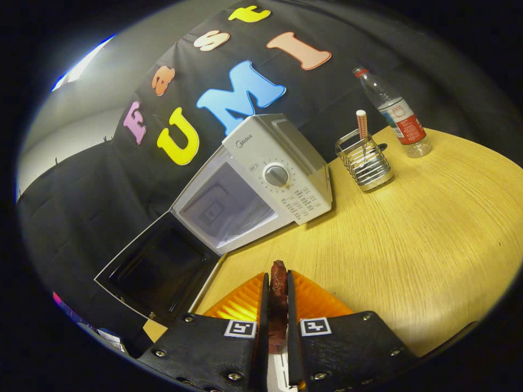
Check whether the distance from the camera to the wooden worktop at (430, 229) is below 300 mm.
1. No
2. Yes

2

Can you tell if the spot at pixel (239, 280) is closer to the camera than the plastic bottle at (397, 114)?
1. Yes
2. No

2

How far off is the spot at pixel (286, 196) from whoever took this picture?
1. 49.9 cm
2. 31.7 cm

2

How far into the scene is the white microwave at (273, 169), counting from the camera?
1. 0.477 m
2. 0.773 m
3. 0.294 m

3

